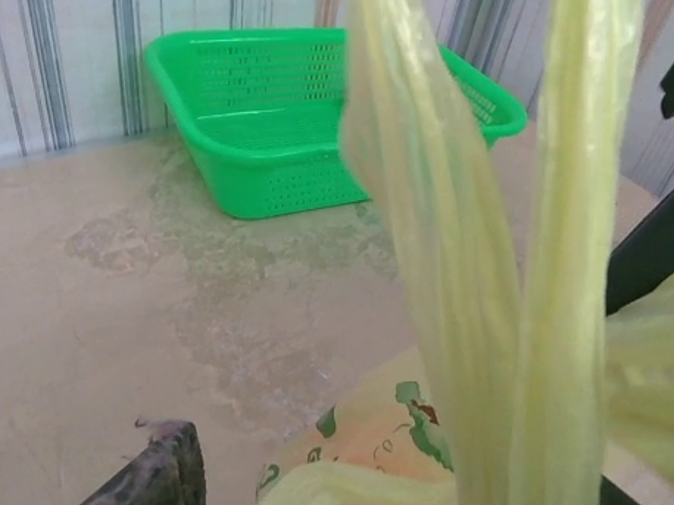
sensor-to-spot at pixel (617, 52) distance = 6.5 centimetres
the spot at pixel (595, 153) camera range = 6.6 centimetres
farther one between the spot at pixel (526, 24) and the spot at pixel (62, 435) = the spot at pixel (526, 24)
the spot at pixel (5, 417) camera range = 37.0 centimetres
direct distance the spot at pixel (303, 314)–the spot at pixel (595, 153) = 42.2 centimetres
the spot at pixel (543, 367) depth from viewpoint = 7.0 centimetres
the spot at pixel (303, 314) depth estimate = 48.0 centimetres
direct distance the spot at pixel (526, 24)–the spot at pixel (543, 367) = 91.4 centimetres
